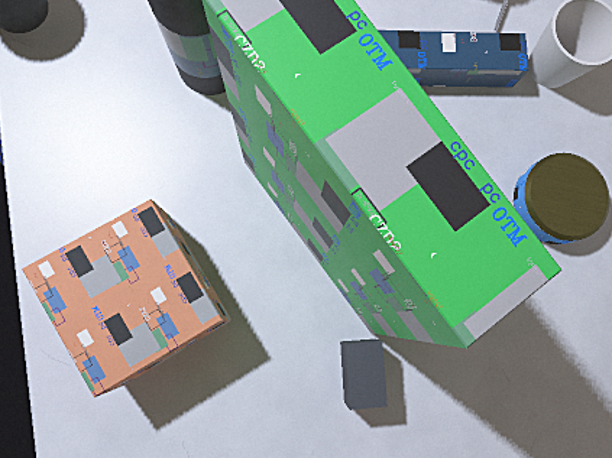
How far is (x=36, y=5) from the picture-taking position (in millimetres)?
526

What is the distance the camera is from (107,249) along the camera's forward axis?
445 mm

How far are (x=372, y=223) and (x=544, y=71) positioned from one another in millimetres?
385

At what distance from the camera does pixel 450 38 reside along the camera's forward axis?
52.2 centimetres

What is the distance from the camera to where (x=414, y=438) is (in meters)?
0.51

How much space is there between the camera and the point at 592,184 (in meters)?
0.51

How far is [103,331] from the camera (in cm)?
43.5

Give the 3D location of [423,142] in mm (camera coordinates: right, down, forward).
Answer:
(53, -39, 252)

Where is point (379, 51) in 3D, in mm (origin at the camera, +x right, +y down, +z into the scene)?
(34, -82, 258)

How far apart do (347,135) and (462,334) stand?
3.96 inches

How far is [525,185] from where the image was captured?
51.2cm

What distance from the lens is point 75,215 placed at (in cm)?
52.6

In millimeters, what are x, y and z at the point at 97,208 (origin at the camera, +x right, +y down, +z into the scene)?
(-185, -18, 527)

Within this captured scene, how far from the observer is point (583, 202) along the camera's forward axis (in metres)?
0.51
